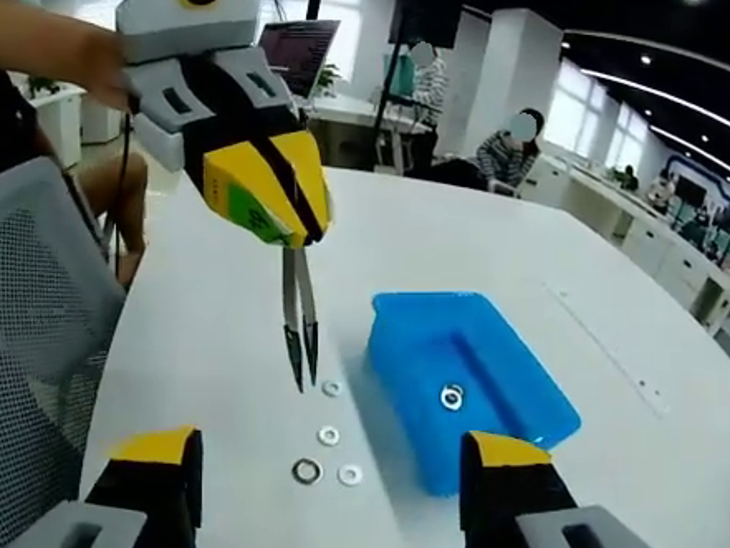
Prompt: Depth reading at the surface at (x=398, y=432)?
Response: Estimated at 24.0 cm.

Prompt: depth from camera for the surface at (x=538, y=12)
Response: The camera is 302.5 cm from the surface at (x=538, y=12).

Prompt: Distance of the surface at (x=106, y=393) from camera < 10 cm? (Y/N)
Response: N

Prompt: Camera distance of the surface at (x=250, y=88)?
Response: It's about 14.8 cm away.

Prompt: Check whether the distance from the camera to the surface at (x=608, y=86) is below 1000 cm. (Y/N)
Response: Y

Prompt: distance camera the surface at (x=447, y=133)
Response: 452.2 cm.

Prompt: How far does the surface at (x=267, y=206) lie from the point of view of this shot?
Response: The depth is 11.8 cm.

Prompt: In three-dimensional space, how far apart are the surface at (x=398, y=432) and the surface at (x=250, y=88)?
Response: Close to 24.2 cm.

